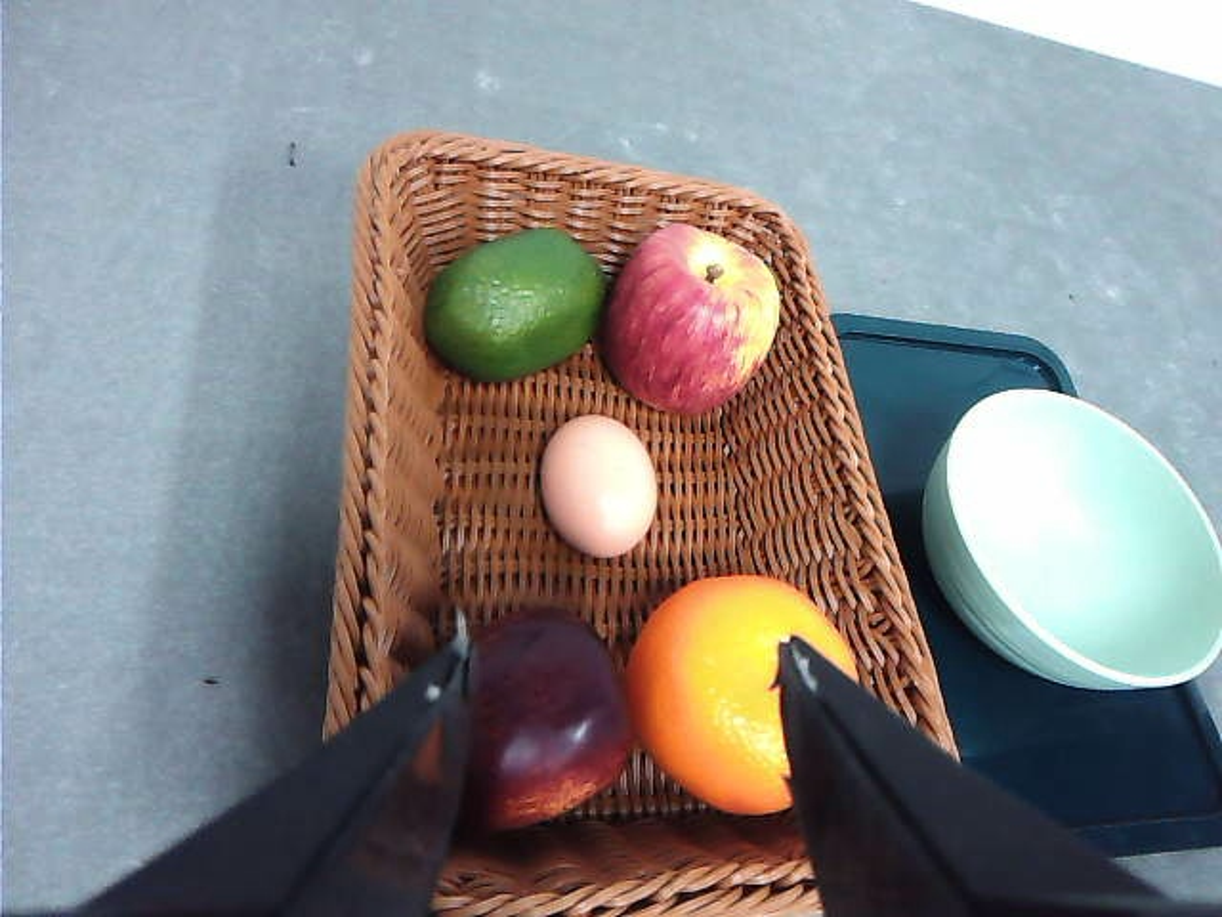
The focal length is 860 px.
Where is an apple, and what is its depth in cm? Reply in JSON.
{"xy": [694, 310], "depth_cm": 33.7}
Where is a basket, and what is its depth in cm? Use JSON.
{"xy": [766, 478], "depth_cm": 37.2}
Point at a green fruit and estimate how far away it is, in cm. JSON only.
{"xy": [516, 306], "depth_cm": 33.3}
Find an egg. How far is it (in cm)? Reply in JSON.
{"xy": [596, 476], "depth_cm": 32.2}
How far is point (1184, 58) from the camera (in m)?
0.780
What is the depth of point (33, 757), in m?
0.264
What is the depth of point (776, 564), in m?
0.356
